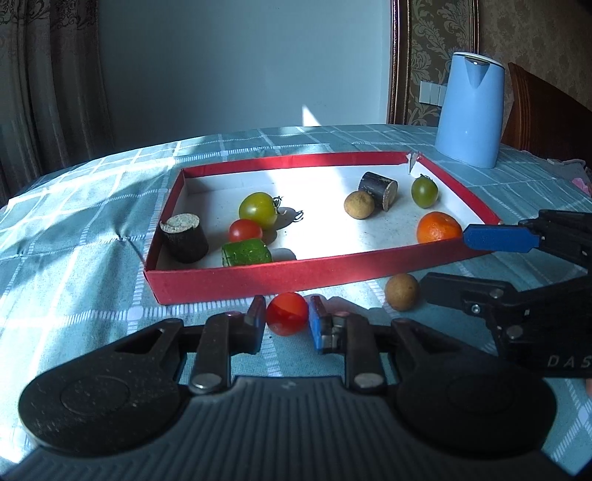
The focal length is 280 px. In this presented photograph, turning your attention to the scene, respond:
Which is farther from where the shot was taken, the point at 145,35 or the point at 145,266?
the point at 145,35

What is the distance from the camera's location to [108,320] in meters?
0.16

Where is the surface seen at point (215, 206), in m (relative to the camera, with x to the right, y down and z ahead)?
(-0.080, -0.031, 0.295)

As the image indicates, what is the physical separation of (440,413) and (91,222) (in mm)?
358

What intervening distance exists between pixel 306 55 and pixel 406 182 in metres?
0.84

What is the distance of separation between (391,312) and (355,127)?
56.0cm

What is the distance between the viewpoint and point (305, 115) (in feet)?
3.42

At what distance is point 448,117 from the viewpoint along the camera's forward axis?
0.46 m

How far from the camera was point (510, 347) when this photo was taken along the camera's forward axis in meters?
0.08

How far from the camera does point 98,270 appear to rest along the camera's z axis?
8.10 inches

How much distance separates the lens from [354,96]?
0.99 metres

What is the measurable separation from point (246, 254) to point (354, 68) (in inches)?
40.82

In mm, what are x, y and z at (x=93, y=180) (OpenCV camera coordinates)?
(-339, -94, 387)

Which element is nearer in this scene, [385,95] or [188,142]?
[188,142]

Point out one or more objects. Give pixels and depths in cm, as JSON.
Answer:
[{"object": "red tray", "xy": [259, 276], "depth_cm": 17.5}, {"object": "checked tablecloth", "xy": [74, 241], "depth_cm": 24.2}, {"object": "red cherry tomato", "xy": [287, 313], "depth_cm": 13.9}, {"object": "blue kettle", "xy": [471, 111], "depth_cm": 40.9}, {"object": "brown longan", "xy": [402, 291], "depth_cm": 16.9}]

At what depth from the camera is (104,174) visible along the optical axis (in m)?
0.40

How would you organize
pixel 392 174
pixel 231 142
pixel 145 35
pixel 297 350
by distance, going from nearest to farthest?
pixel 297 350 → pixel 392 174 → pixel 231 142 → pixel 145 35

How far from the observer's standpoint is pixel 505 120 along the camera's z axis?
90.9 centimetres
